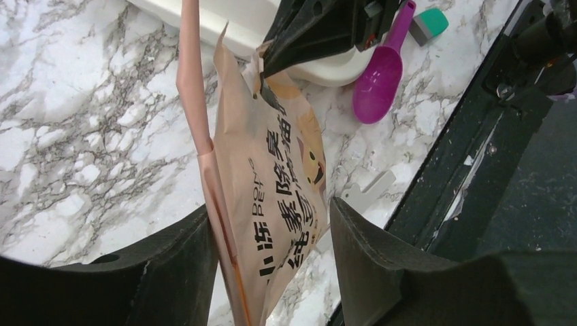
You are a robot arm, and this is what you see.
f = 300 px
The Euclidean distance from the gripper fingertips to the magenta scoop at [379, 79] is 33.8 centimeters.
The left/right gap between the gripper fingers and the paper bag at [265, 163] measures 0.7 centimeters to the left.
